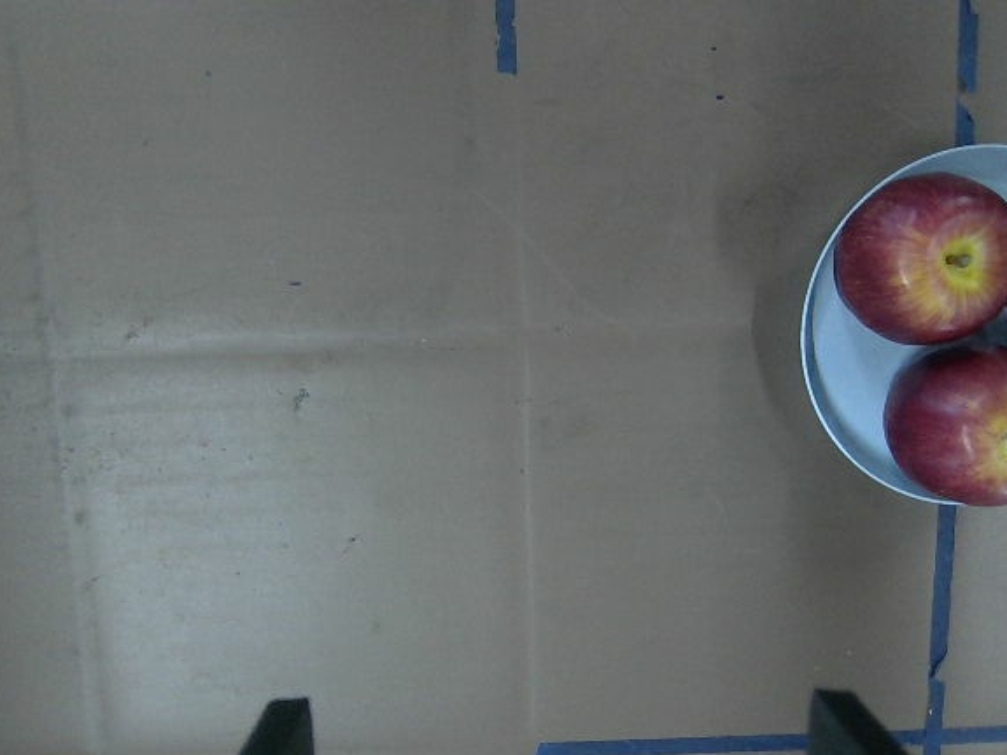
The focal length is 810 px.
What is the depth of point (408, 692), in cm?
45.6
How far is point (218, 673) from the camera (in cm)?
45.4
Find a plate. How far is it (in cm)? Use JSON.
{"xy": [852, 363], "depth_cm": 41.8}
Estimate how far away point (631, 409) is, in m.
0.432
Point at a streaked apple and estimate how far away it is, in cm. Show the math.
Location: (930, 253)
Edge pixels: (930, 174), (930, 342)
Size in the image = 342 - 174 = 168 px
True size ≈ 7.5 cm
Depth = focal length · true size / size in the image = 810 · 7.5 / 168 = 36.2 cm
